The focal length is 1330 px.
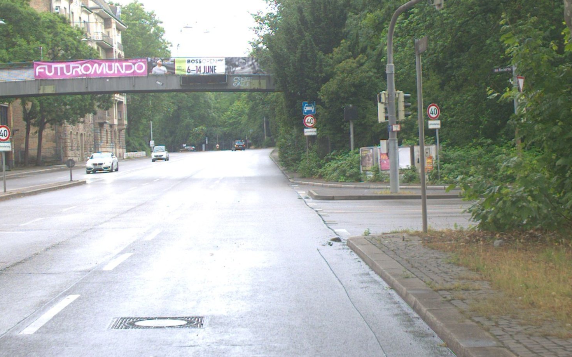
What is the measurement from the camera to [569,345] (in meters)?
9.39

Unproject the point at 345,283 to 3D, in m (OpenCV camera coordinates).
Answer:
(0.69, 1.20, 15.29)

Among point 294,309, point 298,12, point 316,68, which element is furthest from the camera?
point 298,12

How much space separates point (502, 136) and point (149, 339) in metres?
45.9

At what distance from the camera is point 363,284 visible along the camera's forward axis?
15.2 m

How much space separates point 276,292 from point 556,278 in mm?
2930

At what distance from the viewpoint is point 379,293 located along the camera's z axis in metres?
14.0

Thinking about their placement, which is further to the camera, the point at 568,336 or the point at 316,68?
the point at 316,68

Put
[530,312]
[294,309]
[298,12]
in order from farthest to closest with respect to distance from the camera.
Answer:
1. [298,12]
2. [294,309]
3. [530,312]

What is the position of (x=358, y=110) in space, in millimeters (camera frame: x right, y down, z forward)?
(3100, -2901, 56942)

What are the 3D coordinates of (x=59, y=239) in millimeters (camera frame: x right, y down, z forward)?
(-4066, 1087, 23842)

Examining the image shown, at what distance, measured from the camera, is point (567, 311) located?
11.0 m

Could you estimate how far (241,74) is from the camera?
234 feet

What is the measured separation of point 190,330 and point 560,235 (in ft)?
29.7

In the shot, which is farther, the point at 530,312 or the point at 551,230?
the point at 551,230

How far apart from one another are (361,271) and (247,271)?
1.46 m

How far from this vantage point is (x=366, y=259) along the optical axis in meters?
18.4

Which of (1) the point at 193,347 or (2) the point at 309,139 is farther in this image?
(2) the point at 309,139

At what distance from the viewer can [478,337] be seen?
9.99 meters

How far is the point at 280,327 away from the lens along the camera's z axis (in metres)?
11.6

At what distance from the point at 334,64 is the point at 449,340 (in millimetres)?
49269

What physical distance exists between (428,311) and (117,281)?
507cm

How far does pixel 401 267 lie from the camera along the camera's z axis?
52.5ft
